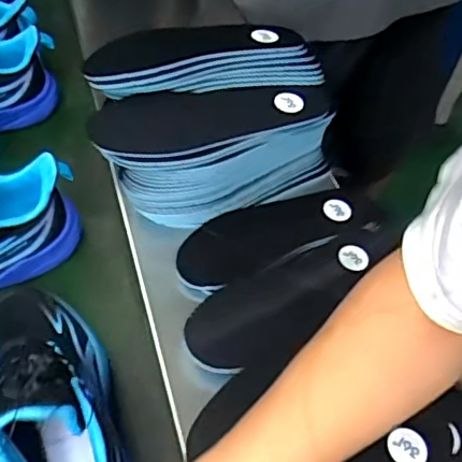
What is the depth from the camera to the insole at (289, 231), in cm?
60.9
